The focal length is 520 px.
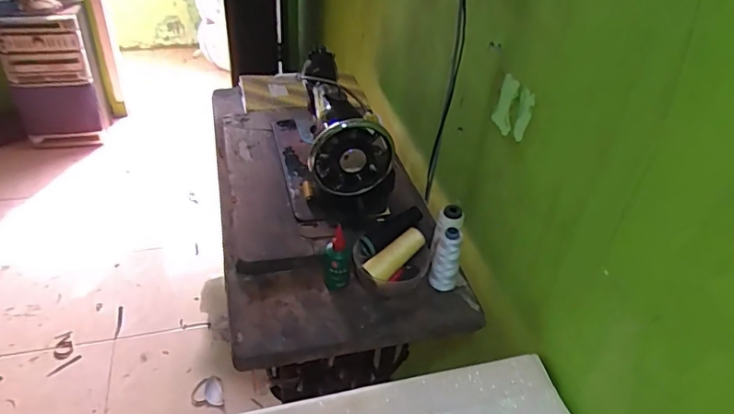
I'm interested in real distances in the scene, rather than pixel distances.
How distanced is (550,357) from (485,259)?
22.5cm

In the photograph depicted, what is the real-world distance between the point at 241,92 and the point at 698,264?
1.166m

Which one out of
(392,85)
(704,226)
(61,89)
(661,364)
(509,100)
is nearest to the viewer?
(704,226)

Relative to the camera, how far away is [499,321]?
90.9 cm

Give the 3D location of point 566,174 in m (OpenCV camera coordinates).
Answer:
(0.253, -0.041, 0.657)

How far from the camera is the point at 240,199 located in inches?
38.41

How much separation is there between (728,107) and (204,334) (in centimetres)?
157.1

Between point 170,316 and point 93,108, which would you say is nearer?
point 170,316

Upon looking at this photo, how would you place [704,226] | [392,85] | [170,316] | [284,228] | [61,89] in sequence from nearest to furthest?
[704,226] < [284,228] < [392,85] < [170,316] < [61,89]

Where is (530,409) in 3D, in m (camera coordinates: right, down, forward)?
(0.216, 0.268, 0.685)

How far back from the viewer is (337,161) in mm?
846

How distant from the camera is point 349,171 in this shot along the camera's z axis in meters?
0.866

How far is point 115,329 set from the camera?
1.670 m

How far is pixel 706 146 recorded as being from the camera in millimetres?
458

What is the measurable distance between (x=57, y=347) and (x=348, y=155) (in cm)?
130.0

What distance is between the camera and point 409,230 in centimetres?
85.5

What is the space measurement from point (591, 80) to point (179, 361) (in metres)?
1.434

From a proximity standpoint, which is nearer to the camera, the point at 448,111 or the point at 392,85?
the point at 448,111

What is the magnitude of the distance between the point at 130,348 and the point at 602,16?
1.576 metres

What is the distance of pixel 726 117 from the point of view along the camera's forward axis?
0.437m

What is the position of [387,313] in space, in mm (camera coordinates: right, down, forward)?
(33, 167, 817)

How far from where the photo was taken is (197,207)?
2.386 metres

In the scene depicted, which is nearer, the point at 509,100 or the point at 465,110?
the point at 509,100
